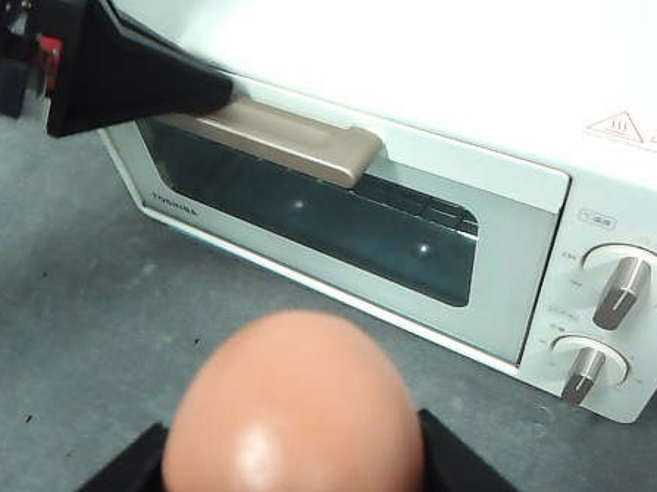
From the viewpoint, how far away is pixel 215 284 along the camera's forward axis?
487 millimetres

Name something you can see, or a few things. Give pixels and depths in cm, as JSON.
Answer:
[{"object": "reddish-brown egg", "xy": [291, 466], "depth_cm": 8.9}]

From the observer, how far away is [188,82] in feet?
0.997

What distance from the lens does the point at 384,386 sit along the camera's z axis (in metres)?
0.102

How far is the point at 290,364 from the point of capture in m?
0.099

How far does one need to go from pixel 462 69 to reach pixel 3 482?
36.5 cm

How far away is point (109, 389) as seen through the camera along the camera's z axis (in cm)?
44.0

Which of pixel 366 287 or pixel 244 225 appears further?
pixel 244 225

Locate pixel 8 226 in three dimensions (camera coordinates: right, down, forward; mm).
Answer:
(-267, -16, 541)

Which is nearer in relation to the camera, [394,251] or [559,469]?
[559,469]

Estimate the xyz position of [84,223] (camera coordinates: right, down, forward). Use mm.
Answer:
(-200, -18, 535)

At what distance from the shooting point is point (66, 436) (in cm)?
42.1

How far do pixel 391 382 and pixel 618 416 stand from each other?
30.9cm

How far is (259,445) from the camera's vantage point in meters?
0.090

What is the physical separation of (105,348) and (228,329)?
0.089 metres

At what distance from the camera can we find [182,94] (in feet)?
1.003

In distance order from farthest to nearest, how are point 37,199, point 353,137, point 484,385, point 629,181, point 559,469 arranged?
1. point 37,199
2. point 484,385
3. point 559,469
4. point 353,137
5. point 629,181

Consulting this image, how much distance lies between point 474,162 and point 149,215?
299 mm
